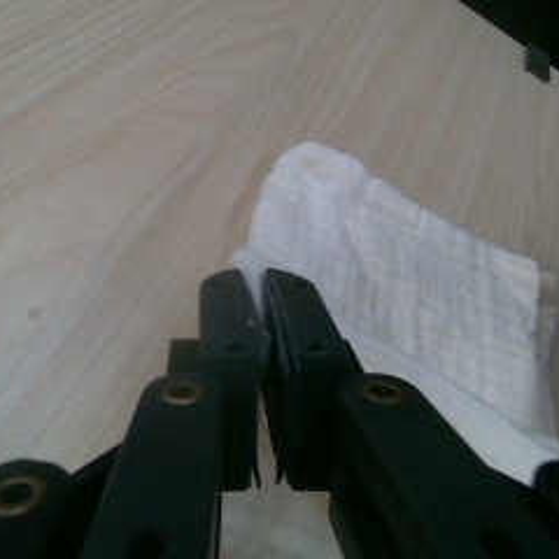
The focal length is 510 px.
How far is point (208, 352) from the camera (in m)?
0.078
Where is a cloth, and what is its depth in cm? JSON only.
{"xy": [397, 264], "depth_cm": 21.5}
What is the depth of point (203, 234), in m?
0.192
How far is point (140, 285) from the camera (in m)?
0.171
